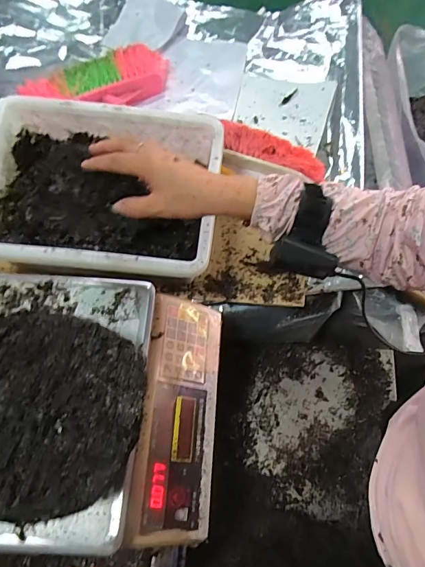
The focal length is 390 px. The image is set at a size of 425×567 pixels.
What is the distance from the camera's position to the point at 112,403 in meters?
0.385

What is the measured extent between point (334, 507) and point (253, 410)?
0.730 ft

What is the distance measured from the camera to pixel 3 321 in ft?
1.390

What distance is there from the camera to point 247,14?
931 millimetres

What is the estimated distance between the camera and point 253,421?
2.341 feet

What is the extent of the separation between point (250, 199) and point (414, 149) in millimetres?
614

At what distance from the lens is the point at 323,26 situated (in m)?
0.890

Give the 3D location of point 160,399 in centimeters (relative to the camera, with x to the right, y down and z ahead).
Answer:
(-6.8, 15.7, 50.6)

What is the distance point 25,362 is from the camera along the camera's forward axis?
1.332 ft

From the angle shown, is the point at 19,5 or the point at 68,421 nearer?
the point at 68,421

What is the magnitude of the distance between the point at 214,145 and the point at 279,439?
1.741ft

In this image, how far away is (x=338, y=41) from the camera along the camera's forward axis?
2.819 ft

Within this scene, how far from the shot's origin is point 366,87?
82.6 cm

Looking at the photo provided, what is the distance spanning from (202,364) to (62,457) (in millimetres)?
238

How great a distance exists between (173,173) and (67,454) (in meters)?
0.295

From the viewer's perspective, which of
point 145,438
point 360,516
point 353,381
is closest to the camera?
point 145,438

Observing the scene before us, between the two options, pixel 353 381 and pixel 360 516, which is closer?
pixel 360 516

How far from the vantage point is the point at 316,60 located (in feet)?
2.809

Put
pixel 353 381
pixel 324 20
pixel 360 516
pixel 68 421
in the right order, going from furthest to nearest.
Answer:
pixel 324 20
pixel 353 381
pixel 360 516
pixel 68 421

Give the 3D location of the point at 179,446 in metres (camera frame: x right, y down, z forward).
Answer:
(-0.043, 0.220, 0.501)

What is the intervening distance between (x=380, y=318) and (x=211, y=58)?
678mm

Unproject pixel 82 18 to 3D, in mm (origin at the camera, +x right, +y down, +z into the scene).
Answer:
(-283, -579, 950)

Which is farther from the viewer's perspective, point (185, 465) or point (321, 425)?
point (321, 425)
